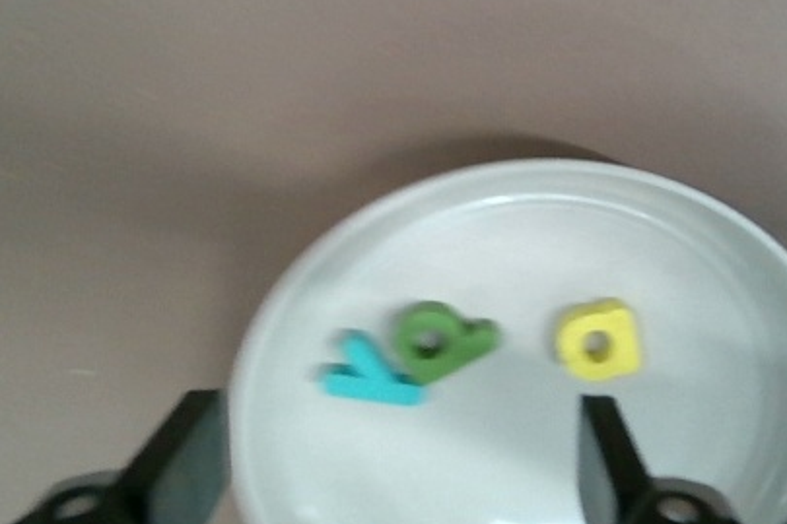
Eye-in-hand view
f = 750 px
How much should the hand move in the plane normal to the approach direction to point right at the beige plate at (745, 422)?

The alignment correction needed for the beige plate at (745, 422) in the tool frame is 109 mm to the right and 41 mm down.

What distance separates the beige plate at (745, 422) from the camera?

From the lens, the beige plate at (745, 422) is about 251 mm away.

